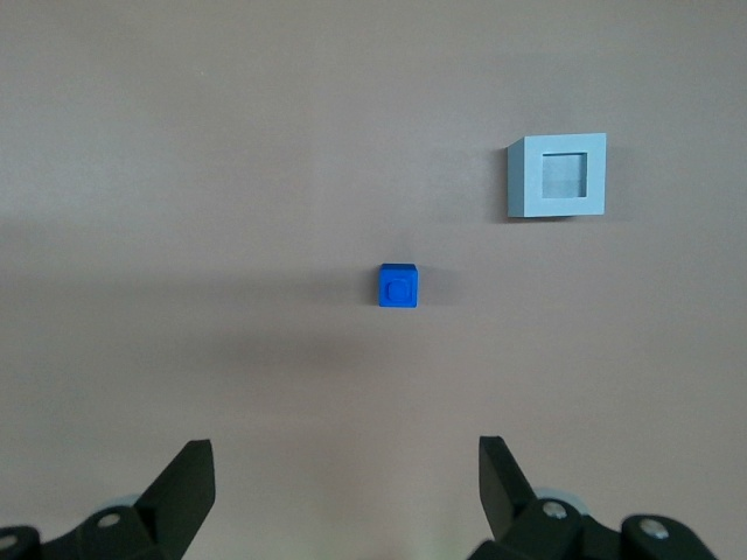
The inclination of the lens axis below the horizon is 81°.
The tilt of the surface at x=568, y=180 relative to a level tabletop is 2°.
